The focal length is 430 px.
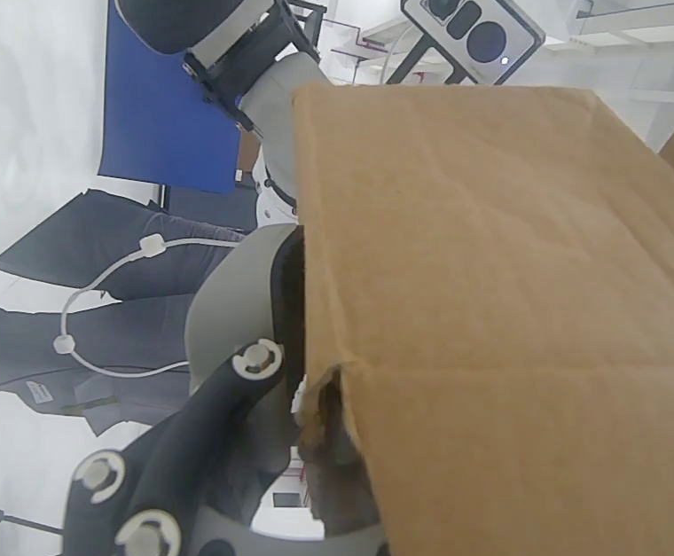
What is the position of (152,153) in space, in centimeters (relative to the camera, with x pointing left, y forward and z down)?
(26.7, 59.2, -17.9)

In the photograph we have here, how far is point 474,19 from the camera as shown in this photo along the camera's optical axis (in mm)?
200

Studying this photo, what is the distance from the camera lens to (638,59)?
16.597 ft

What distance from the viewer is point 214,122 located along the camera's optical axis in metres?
0.62

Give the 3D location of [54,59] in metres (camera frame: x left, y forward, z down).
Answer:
(0.257, 0.358, -0.199)

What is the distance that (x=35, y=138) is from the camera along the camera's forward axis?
345 mm

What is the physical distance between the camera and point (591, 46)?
17.813 feet

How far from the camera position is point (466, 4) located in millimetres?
199

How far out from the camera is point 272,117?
0.18 meters

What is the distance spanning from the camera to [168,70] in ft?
1.83

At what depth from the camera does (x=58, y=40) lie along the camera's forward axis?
35.7 centimetres
